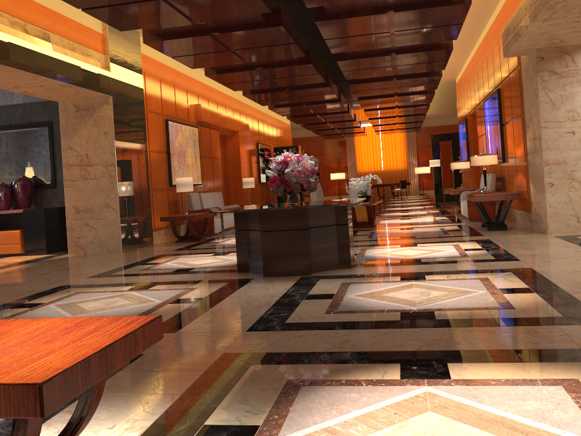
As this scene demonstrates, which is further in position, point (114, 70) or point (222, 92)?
point (222, 92)

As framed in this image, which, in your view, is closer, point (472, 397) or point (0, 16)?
point (472, 397)

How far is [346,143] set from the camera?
33.6 meters

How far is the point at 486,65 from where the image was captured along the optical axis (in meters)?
12.9

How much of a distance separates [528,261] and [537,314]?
8.04 ft

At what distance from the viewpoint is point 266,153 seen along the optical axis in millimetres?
21976

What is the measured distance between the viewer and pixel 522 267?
5.95m

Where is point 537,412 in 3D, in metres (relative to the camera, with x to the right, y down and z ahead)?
(0.98, 0.77, 2.40)

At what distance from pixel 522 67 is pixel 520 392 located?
8073mm

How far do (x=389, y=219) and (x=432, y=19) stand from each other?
6.33 meters

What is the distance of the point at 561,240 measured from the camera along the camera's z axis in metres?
7.91

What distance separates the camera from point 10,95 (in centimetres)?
1171

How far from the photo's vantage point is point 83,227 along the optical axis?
1042 cm

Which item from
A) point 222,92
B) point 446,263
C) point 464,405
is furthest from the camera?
point 222,92

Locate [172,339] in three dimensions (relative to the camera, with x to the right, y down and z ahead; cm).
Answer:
(-78, 80, 397)

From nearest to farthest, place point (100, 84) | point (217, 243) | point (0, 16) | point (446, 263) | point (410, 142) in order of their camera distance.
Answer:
point (446, 263) < point (0, 16) < point (100, 84) < point (217, 243) < point (410, 142)

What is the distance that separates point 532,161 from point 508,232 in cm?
119

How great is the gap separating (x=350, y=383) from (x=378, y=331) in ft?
3.17

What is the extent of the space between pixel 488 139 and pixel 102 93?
27.1 feet

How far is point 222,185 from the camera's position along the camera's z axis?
58.3ft

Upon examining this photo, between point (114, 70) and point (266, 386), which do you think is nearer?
point (266, 386)

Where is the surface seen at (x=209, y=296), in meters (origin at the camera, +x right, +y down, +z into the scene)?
(-0.75, 0.72, 5.48)

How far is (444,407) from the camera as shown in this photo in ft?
8.24
